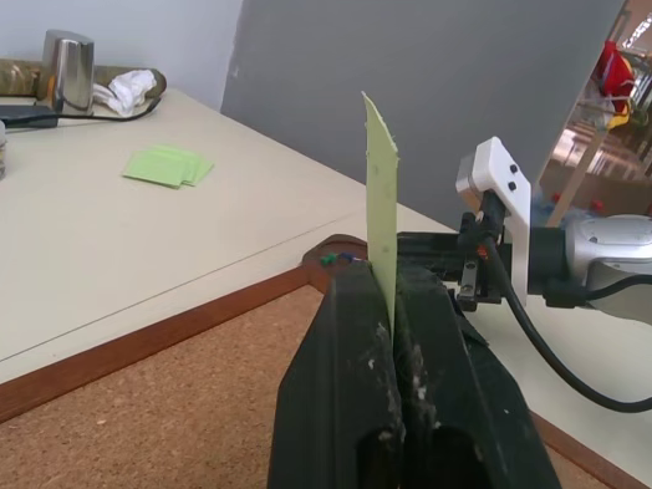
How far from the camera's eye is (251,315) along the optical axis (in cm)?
29.9

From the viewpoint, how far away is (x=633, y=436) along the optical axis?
1.043ft

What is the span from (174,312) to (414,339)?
0.875 feet

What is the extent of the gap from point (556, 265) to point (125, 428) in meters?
0.255

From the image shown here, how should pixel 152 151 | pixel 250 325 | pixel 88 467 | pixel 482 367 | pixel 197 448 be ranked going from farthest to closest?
pixel 152 151 > pixel 250 325 > pixel 197 448 > pixel 88 467 > pixel 482 367

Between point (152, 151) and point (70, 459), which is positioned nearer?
point (70, 459)

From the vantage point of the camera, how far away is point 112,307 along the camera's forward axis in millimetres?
294

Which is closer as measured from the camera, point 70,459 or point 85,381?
point 70,459

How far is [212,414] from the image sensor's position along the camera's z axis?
0.740 ft

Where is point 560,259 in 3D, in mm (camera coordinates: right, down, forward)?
(146, 9, 299)

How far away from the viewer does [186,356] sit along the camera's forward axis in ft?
0.832

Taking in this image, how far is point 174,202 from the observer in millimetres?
454

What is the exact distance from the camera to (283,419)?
61mm

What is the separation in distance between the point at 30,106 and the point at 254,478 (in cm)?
49.4

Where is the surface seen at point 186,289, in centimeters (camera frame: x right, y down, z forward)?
(-9.5, 3.1, 33.3)

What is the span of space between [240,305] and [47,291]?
11.6 cm

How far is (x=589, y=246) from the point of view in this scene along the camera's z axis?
0.292 m

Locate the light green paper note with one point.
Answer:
[380, 200]
